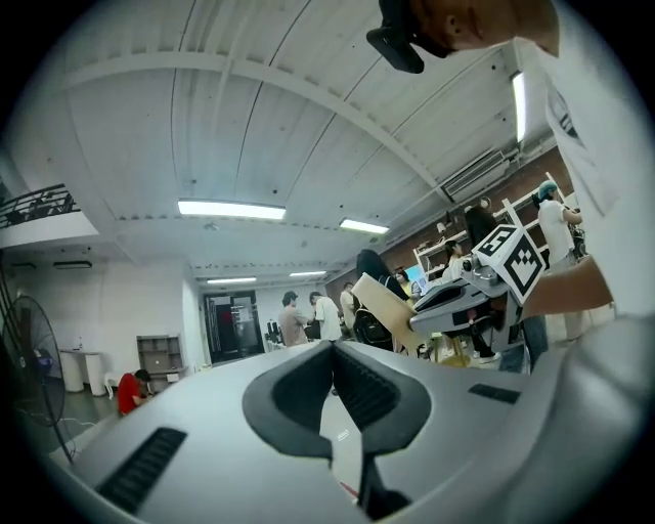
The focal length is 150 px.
- The point at x=256, y=267 — depth?
(A) 22.9 ft (B) 14.0 ft (C) 37.4 ft
- (B)
- Which one's nearer, the point at x=374, y=129 or the point at x=273, y=267?
(A) the point at x=273, y=267 (B) the point at x=374, y=129
- (B)
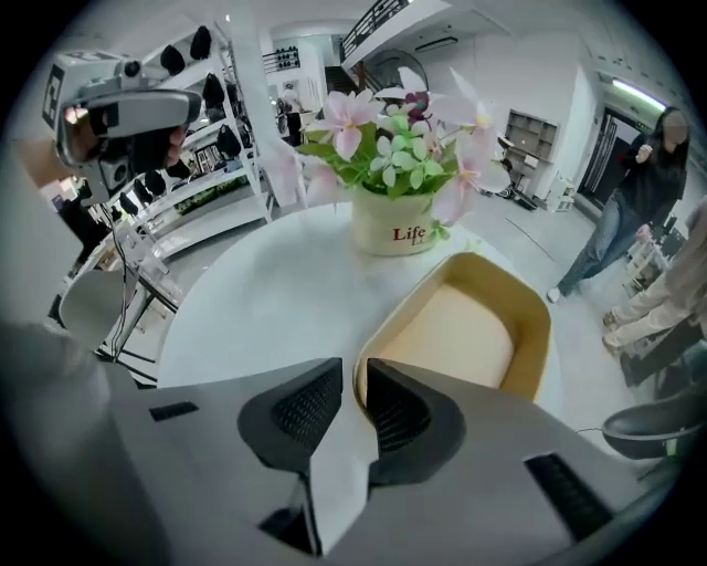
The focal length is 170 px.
- The point at x=240, y=208 — depth?
(A) 5.3 ft (B) 3.0 ft
- (A)
- Which one's nearer, the point at x=225, y=197 or the point at x=496, y=224?
(A) the point at x=496, y=224 (B) the point at x=225, y=197
- (A)
